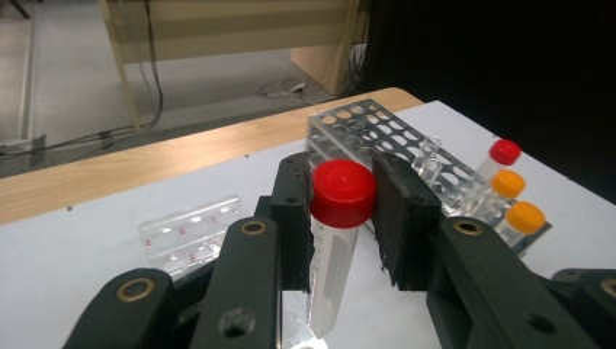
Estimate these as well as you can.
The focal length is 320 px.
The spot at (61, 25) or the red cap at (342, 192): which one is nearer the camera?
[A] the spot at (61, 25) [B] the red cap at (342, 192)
[B] the red cap at (342, 192)
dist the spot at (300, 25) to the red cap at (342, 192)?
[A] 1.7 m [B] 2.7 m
[A] 1.7 m
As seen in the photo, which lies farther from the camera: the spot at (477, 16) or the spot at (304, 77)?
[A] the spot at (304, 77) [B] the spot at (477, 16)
[A] the spot at (304, 77)
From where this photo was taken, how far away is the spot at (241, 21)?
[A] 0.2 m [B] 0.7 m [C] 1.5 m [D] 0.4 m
[C] 1.5 m
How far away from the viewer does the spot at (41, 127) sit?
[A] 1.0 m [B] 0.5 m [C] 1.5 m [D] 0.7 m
[C] 1.5 m
